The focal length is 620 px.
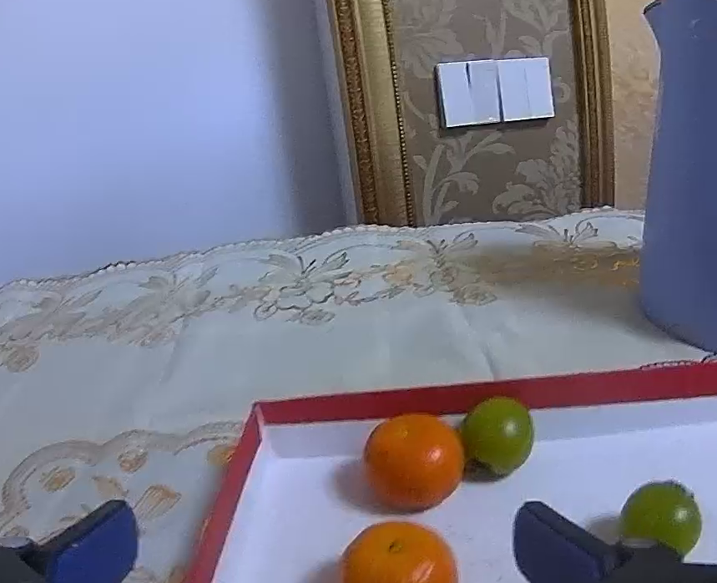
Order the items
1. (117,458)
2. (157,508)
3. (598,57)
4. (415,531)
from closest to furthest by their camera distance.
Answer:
(415,531) < (157,508) < (117,458) < (598,57)

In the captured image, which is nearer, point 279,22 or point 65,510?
point 65,510

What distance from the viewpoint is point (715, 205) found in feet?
1.085

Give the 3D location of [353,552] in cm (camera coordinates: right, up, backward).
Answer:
(-0.1, -9.1, -20.6)

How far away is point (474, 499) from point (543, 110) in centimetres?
71.9

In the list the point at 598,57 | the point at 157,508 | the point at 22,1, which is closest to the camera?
the point at 157,508

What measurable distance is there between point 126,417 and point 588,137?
0.778m

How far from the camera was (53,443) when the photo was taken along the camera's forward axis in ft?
1.123

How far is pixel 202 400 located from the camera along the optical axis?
371mm

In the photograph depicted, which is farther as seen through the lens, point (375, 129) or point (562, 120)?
point (562, 120)

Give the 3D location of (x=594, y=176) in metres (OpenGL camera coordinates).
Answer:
(0.362, 0.181, -0.899)

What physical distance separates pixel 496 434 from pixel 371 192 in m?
0.602

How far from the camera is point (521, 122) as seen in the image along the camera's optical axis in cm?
85.6

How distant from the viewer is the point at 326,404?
30.1cm

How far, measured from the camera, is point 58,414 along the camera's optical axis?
1.220ft

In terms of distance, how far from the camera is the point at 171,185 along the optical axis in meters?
0.872

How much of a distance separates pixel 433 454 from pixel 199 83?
2.384 feet

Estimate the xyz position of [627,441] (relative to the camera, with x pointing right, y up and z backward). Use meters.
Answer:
(0.135, -0.072, -0.284)

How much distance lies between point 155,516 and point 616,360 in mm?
281

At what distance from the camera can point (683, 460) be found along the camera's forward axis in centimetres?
26.5

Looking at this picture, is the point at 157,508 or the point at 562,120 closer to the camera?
the point at 157,508

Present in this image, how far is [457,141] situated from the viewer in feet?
2.778

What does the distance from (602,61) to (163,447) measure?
0.819 meters
